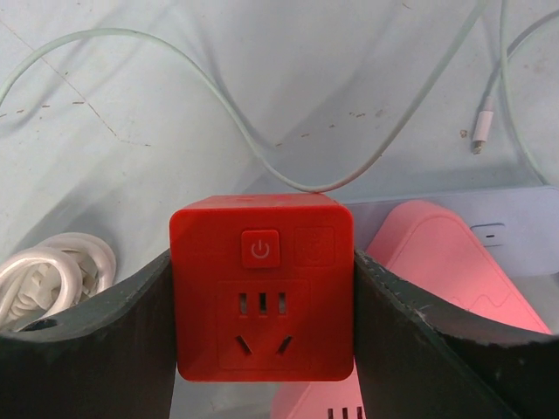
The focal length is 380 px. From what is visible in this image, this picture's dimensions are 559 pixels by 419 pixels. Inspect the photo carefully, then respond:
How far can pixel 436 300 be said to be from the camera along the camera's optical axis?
92mm

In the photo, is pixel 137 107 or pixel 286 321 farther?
pixel 137 107

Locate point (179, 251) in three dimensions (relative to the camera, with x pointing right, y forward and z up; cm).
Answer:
(-3.2, 11.8, -1.3)

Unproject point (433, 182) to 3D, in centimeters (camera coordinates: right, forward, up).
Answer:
(8.4, 20.8, 1.5)

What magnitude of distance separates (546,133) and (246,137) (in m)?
0.161

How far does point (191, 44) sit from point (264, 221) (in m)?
0.135

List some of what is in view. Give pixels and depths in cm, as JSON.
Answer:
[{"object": "red socket cube", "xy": [263, 297], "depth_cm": 11.7}]

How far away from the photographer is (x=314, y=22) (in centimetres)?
20.1

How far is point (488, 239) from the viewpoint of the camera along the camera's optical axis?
18.3 centimetres

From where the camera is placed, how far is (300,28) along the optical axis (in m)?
0.201

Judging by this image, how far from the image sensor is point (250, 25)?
0.662ft

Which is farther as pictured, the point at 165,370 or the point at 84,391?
the point at 165,370

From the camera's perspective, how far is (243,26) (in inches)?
7.94

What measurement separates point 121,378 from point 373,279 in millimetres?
68

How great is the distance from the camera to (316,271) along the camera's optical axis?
4.56 inches

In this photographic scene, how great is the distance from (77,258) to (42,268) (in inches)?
0.65

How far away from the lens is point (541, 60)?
0.661ft
